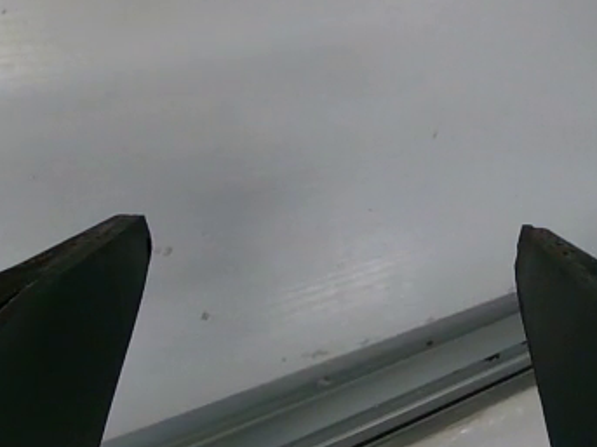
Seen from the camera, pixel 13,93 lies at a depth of 29.6cm.
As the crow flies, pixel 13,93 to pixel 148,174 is 6.7cm.
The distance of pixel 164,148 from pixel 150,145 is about 0.7cm.
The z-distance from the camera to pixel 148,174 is 32.5cm.
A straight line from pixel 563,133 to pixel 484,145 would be 6.4cm long.
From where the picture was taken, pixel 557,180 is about 42.9cm away.
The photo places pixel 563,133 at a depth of 42.5cm.
